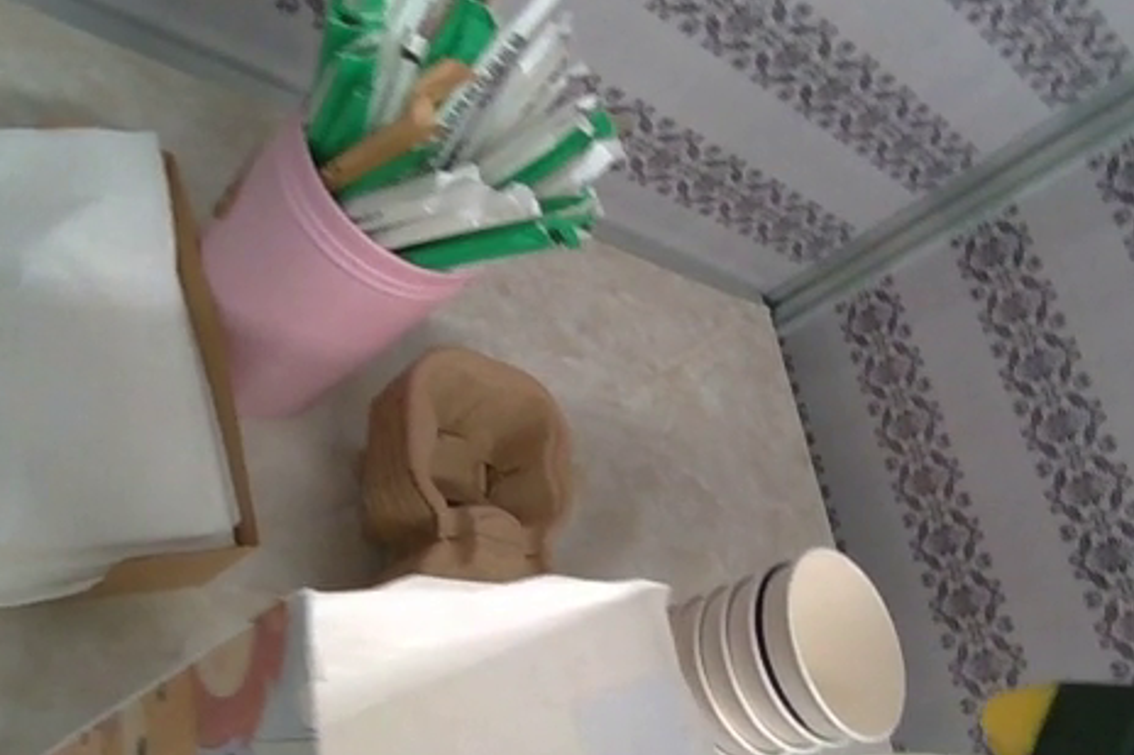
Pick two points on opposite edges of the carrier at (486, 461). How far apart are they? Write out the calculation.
Real size ≈ 11.7 cm
Opposite edges: (360, 461), (573, 461)
Size in the image = 573 - 360 = 213 px
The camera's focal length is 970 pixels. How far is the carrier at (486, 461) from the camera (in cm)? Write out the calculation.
Distance from the camera = focal length * real size / size in the image = 970 * 11.7 / 213 = 53.3 cm
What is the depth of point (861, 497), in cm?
96.1
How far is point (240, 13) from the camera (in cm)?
59.3
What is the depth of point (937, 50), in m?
0.739
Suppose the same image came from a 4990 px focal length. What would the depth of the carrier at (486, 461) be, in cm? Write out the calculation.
Distance from the camera = focal length * real size / size in the image = 4990 * 11.7 / 213 = 274.1 cm
